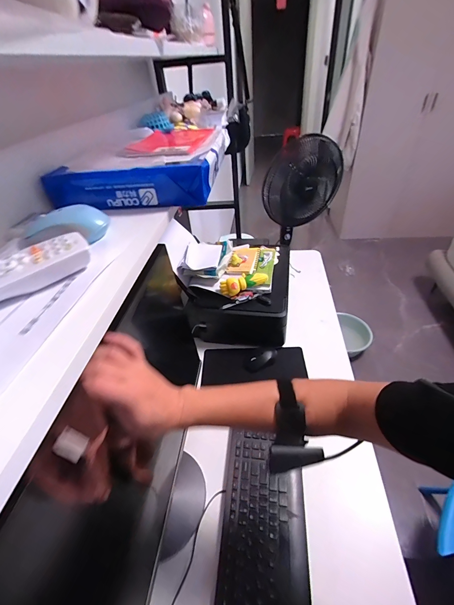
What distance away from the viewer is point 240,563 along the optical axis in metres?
0.47

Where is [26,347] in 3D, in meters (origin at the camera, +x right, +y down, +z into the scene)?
(-0.142, 0.032, 0.200)

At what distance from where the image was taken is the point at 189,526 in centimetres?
53.0

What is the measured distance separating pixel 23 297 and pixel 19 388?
0.10 meters

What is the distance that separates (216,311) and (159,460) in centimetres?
38.4

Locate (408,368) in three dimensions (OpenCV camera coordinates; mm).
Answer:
(1026, 374, 1597)

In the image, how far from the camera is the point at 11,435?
6.18 inches

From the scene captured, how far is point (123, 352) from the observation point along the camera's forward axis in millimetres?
324

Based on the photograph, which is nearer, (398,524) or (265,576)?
(265,576)

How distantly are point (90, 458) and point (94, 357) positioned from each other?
9.5cm

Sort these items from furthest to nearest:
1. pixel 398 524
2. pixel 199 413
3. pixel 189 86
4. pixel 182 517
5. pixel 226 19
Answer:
pixel 398 524
pixel 189 86
pixel 226 19
pixel 182 517
pixel 199 413

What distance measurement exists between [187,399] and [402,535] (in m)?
1.21

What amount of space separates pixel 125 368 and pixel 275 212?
4.648ft

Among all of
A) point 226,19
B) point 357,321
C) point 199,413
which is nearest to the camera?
point 199,413

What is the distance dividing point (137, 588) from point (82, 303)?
523mm

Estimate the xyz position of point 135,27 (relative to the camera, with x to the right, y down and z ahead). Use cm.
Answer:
(-12.2, -36.8, 37.7)

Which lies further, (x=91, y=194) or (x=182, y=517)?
(x=182, y=517)

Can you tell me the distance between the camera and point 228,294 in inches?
31.29

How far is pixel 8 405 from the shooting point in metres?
0.17

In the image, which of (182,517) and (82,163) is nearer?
(82,163)

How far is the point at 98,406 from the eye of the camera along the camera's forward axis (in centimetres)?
27.4

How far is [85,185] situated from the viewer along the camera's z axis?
0.36 meters

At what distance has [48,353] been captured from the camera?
19.5cm
